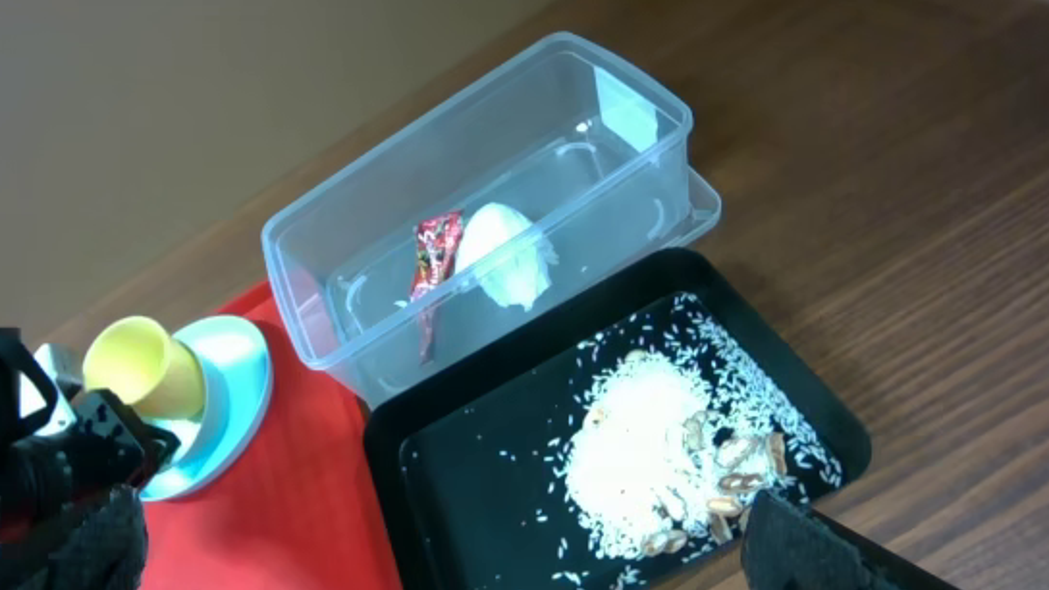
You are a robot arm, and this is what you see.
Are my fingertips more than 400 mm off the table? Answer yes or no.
No

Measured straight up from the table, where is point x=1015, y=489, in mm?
0 mm

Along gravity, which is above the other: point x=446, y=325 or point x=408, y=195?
Point x=408, y=195

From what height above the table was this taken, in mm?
399 mm

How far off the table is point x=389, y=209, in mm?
45 mm

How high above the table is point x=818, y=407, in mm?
18 mm

